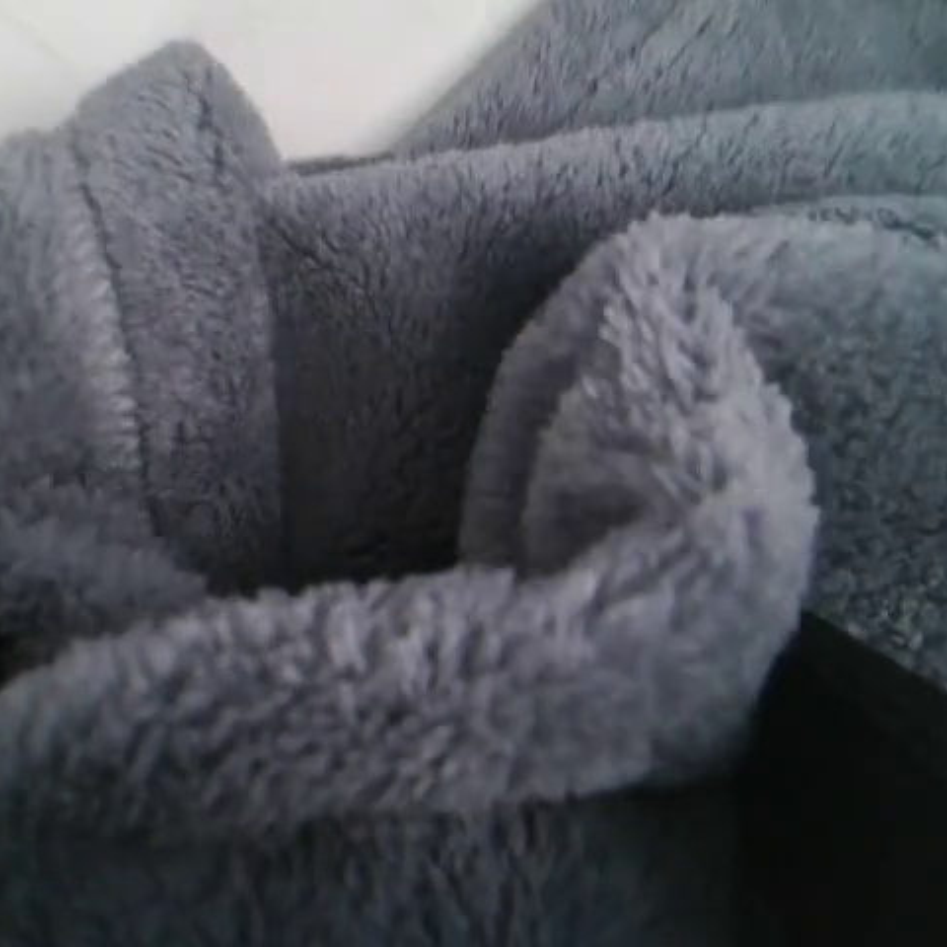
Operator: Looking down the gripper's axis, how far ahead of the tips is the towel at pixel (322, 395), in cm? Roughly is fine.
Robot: 5 cm
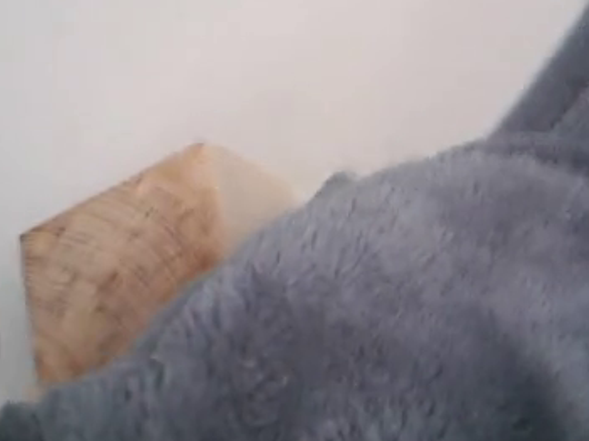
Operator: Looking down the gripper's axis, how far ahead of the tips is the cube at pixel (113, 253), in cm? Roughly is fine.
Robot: 15 cm
